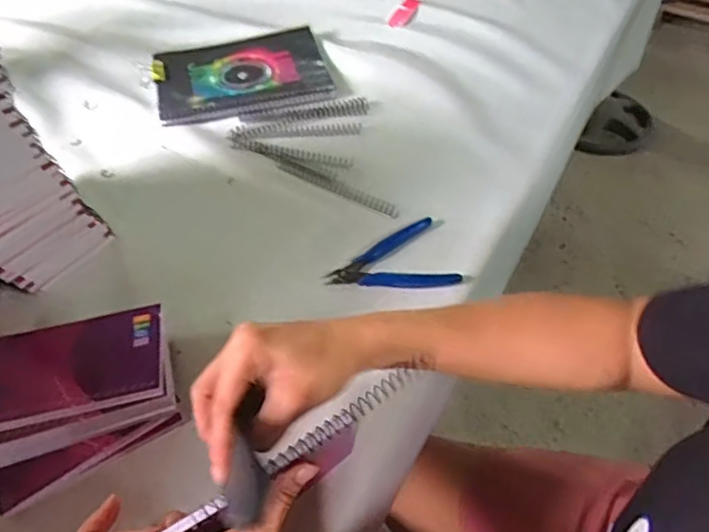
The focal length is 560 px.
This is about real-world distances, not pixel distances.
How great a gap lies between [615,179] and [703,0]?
2.838ft

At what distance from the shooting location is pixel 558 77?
0.713 meters

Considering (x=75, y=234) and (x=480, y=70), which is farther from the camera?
(x=480, y=70)

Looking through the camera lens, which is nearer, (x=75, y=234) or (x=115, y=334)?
(x=115, y=334)

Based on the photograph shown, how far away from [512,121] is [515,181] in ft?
0.353

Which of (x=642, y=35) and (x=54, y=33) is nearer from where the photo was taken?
(x=54, y=33)

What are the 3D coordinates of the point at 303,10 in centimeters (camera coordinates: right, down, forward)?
(-7.5, -38.2, 84.5)

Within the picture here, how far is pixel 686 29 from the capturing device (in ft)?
6.760

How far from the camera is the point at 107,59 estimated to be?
77.1cm

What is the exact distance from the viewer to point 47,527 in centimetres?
40.1

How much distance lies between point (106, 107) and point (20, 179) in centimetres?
27.5

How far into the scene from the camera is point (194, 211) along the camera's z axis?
597 millimetres

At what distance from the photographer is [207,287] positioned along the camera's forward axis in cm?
53.4

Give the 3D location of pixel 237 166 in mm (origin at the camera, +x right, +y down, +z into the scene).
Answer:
(-128, -110, 628)

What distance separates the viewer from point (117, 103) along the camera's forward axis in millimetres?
719

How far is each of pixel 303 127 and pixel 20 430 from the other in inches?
16.41

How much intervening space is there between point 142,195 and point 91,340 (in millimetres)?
208

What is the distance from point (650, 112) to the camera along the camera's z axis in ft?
6.084

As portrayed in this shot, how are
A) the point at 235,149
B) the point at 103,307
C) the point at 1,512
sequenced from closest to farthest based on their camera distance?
the point at 1,512, the point at 103,307, the point at 235,149

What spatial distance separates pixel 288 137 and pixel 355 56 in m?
0.182

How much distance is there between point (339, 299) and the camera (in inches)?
20.31

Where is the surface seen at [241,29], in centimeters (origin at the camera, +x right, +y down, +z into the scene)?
(-15.9, -33.5, 80.4)

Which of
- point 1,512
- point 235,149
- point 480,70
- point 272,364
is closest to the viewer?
point 272,364
